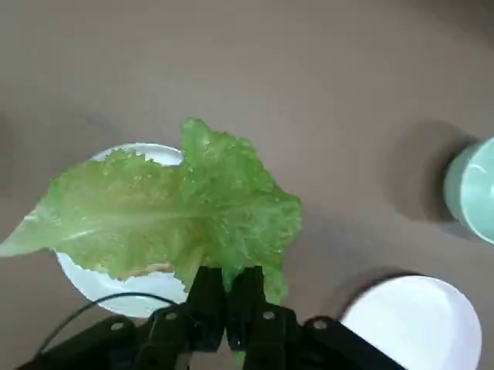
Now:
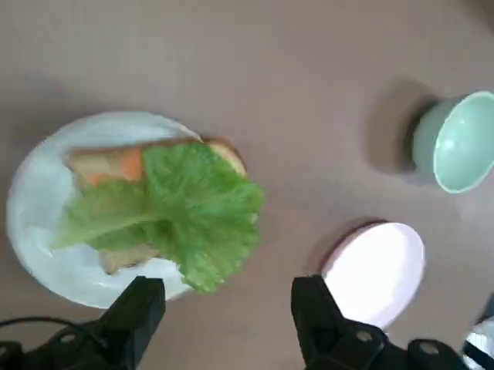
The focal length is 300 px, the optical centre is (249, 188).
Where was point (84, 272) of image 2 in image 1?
[100, 274]
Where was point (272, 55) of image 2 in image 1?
[278, 98]
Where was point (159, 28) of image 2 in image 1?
[180, 79]
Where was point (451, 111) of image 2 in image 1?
[475, 153]
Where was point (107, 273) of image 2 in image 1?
[119, 278]
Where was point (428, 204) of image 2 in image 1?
[475, 261]
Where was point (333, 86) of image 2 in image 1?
[341, 126]
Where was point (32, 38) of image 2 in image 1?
[91, 89]
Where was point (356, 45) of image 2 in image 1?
[364, 89]
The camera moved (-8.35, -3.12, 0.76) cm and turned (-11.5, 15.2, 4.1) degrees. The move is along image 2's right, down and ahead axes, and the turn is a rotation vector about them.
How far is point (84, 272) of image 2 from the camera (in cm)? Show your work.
Match in image 1: (100, 274)
Lens distortion: small
Without the rotation = (100, 274) rotated by (11.5, -15.2, -4.1) degrees = (-1, 236)
Parallax in x = -1 − 84 = -85 px
Pixels from centre = -1 − 249 = -250 px
Depth = (focal length × move right − pixels from centre × move ahead) / parallax = (300 × (-8.35) − (-250) × 0.76) / (-85) = (-2505 − (-190)) / (-85) = -2315 / (-85) = 27.2 cm
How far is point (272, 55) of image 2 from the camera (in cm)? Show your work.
Match in image 1: (278, 98)
Lens distortion: small
Without the rotation = (278, 98) rotated by (11.5, -15.2, -4.1) degrees = (187, 26)
Parallax in x = 187 − 272 = -85 px
Pixels from centre = 187 − 249 = -62 px
Depth = (focal length × move right − pixels from centre × move ahead) / parallax = (300 × (-8.35) − (-62) × 0.76) / (-85) = (-2505 − (-47.12)) / (-85) = -2457.88 / (-85) = 28.9 cm
